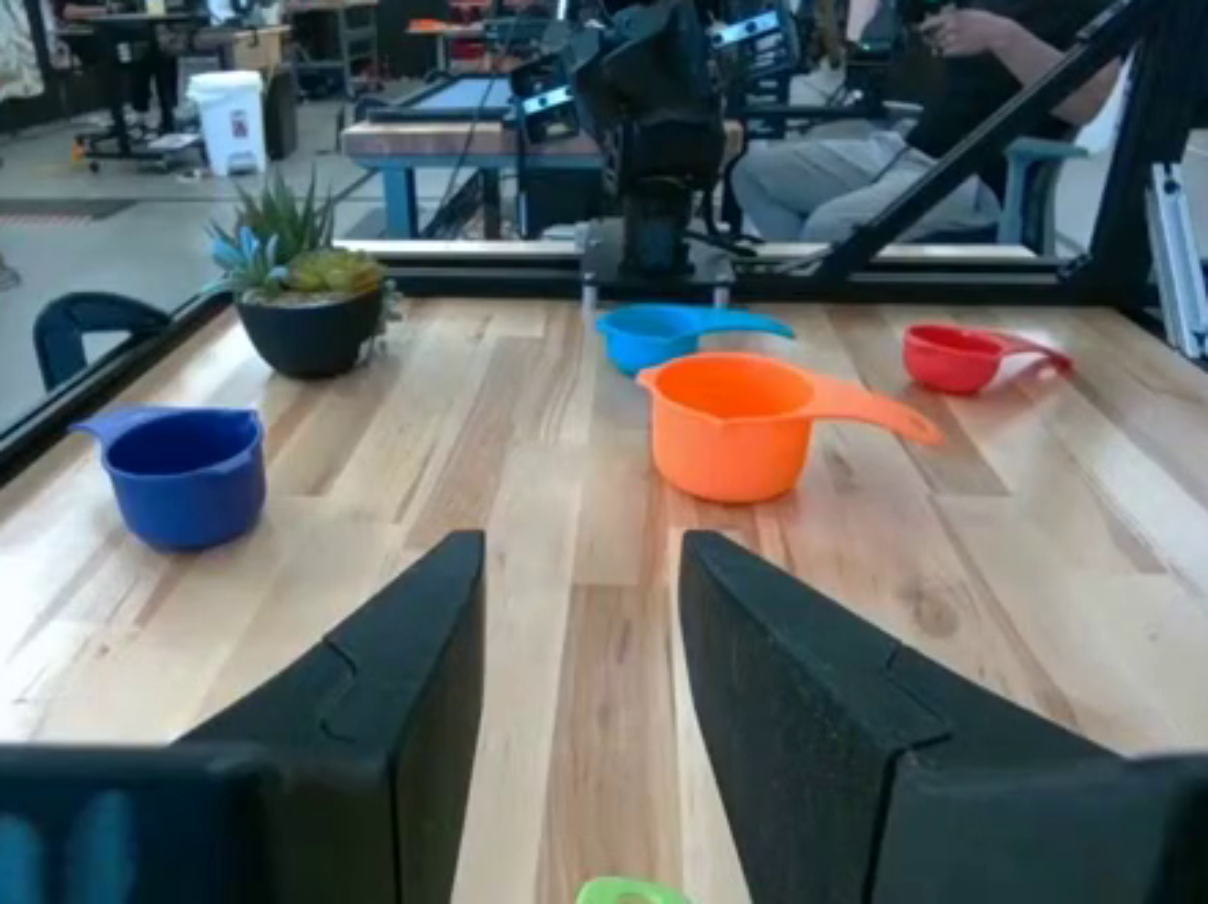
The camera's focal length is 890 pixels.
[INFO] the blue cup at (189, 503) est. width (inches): 3
